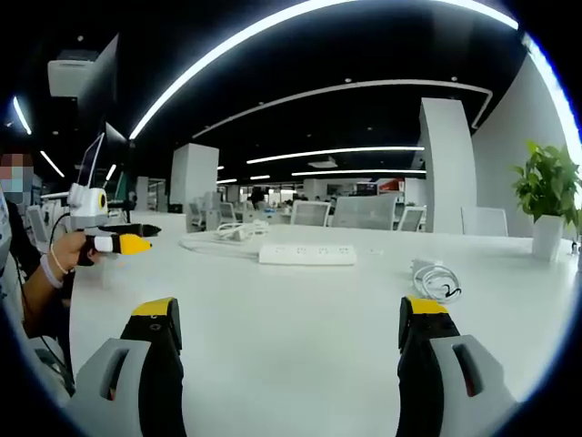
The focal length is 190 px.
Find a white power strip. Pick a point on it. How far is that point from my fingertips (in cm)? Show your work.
Where the fingertips would meet: pixel (305, 297), depth ≈ 12.8 cm
White power strip: pixel (306, 254), depth ≈ 39.6 cm
Forward = object depth - fingertip depth = 39.6 - 12.8 = 26.8 cm
Right of the fingertips ≈ 2.4 cm
Down from the fingertips ≈ 2.0 cm
Total distance = √(forward² + right² + down²) = √(26.8² + 2.4² + 2.0²) = 27.0 cm
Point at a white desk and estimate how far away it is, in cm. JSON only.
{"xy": [291, 365], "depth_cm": 12.0}
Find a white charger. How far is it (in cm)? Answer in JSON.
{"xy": [435, 281], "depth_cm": 25.2}
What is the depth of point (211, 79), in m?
2.216
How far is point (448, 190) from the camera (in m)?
1.958
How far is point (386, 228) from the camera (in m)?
1.087
